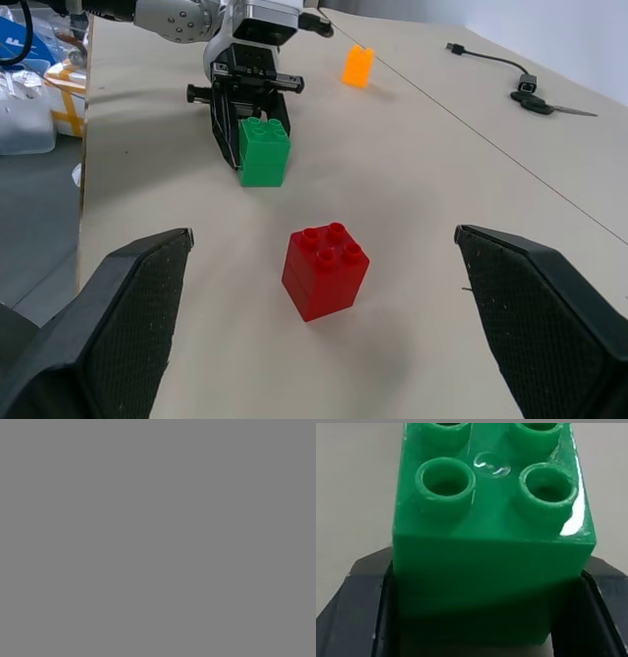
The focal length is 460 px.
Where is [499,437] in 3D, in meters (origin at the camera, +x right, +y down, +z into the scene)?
(0.005, -0.019, 0.085)

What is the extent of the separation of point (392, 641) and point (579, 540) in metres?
0.033

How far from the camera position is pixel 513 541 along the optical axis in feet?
0.230

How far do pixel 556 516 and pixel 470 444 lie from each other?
2.3 centimetres

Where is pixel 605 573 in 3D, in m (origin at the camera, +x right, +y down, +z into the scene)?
(0.022, 0.006, 0.077)

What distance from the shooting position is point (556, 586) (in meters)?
0.078

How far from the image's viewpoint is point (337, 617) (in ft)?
0.213

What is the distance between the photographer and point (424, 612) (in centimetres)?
8.2

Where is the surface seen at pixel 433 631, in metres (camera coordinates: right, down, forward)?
(-0.007, 0.017, 0.086)

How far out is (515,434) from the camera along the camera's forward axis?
0.266ft

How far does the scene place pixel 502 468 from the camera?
0.079 meters

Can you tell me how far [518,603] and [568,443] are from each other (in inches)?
1.19

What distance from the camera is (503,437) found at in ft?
0.278

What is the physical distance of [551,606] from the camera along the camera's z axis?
0.271 feet

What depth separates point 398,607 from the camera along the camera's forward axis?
8.0 centimetres

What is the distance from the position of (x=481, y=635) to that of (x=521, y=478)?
0.033m
